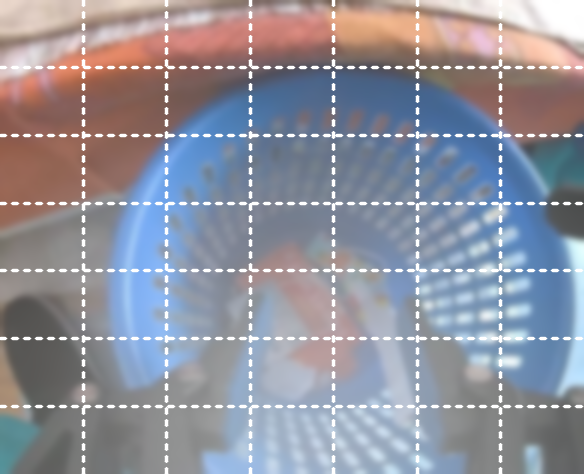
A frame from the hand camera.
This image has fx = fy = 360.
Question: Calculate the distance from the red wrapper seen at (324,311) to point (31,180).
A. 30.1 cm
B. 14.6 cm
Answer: A.

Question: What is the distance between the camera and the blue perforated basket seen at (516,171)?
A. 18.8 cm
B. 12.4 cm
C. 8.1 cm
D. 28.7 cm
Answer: A.

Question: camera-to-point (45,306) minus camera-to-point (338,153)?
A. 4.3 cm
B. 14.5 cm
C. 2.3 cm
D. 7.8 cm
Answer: D.

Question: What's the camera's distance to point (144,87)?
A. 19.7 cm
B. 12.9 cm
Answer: B.

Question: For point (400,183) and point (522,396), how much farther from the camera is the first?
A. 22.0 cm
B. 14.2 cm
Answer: A.

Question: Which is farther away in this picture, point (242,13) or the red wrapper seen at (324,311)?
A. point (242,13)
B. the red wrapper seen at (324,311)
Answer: B.

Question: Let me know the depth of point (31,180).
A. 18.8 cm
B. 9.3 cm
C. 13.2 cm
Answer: A.

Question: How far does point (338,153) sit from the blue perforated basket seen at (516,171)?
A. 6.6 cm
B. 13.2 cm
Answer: B.

